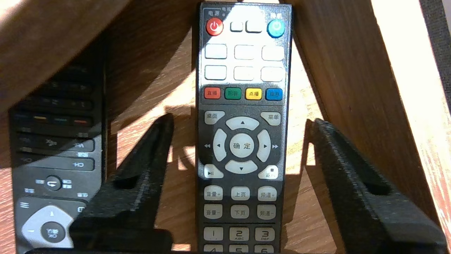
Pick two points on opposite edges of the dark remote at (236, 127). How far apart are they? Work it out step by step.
Real size: about 3.4 cm
Opposite edges: (197, 126), (286, 129)
Apparent size = sqrt((286 - 197)^2 + (129 - 126)^2) = 89 px
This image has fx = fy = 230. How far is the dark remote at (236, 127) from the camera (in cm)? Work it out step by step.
Distance from the camera = focal length * real size / apparent size = 230 * 3.4 / 89 = 8.8 cm
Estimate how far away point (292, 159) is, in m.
0.138
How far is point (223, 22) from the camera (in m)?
0.082
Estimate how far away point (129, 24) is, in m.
0.131
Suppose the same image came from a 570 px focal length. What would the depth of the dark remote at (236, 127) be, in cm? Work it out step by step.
Distance from the camera = focal length * real size / apparent size = 570 * 3.4 / 89 = 21.8 cm
